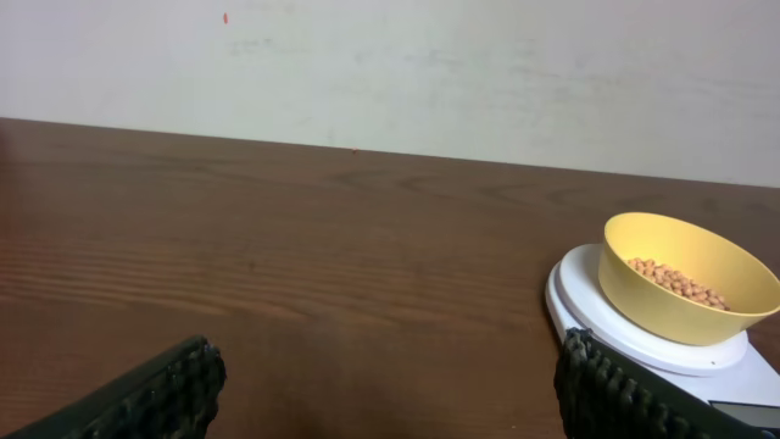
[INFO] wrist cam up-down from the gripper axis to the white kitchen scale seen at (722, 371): Down: 5.8 inches
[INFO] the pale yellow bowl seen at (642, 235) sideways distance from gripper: Right: 8.6 inches
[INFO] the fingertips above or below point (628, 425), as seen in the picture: Above
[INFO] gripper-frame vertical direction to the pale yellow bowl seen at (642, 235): Down
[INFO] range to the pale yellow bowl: 13.6 inches
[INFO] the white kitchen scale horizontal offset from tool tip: Right: 9.2 inches
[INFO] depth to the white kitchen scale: 10.9 inches
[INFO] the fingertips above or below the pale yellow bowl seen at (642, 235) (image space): Below
